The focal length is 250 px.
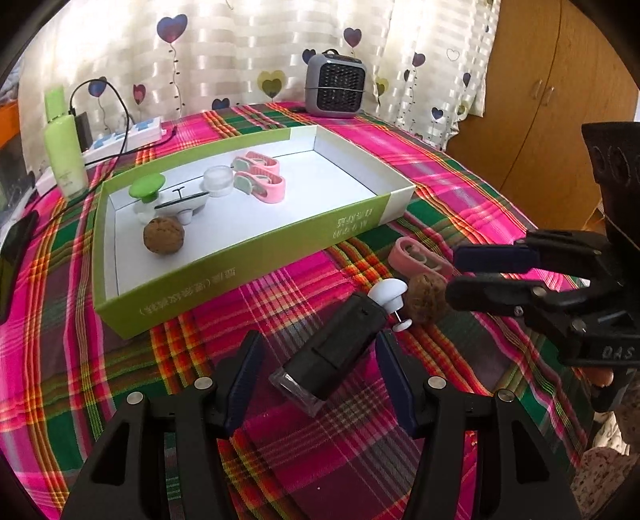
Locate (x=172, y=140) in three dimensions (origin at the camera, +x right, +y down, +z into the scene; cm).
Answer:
(-22.0, -19.6, 28.0)

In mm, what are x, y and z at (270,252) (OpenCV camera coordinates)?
(-28, -11, 139)

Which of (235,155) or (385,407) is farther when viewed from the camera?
(235,155)

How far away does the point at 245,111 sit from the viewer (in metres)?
0.396

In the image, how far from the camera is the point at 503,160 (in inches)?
28.61

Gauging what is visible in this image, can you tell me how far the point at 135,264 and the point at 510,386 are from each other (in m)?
0.277

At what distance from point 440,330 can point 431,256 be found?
0.053 m

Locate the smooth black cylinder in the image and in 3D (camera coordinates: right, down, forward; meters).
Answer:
(336, 340), at (0.008, 0.032, 0.110)

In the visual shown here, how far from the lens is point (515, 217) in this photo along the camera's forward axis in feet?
0.919

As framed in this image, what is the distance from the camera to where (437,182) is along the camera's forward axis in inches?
11.12

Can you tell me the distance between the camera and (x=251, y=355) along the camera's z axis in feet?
0.308

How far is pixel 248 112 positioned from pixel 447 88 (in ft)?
2.463

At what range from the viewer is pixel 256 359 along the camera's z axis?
10.0 cm

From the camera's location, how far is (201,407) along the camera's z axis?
62mm

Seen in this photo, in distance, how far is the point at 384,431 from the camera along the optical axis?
101 millimetres

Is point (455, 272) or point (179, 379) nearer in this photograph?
point (179, 379)

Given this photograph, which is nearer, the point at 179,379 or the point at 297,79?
the point at 179,379

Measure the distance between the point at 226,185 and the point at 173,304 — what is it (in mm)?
120
